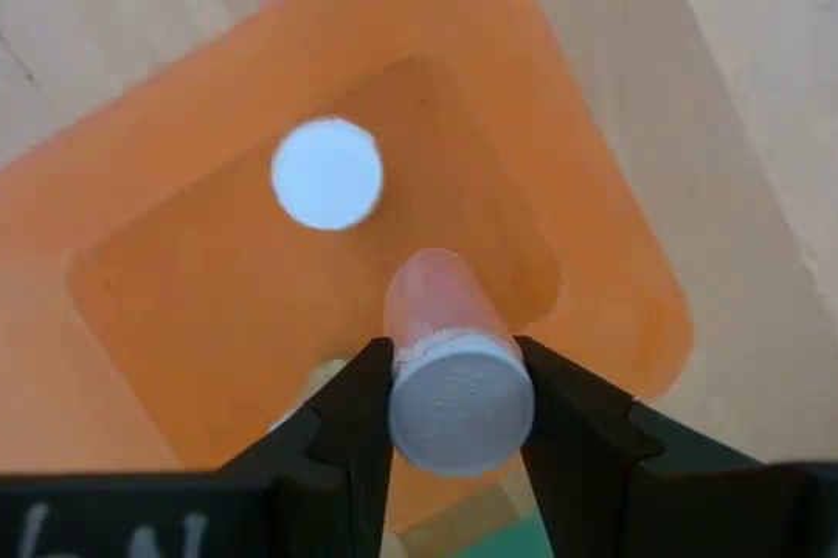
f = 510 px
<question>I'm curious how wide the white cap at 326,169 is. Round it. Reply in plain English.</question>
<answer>Around 0.03 m, I'd say.</answer>
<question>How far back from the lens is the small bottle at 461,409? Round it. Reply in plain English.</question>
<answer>It's roughly 0.09 m from the lens.</answer>
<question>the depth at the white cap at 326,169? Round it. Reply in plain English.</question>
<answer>Around 0.12 m.</answer>
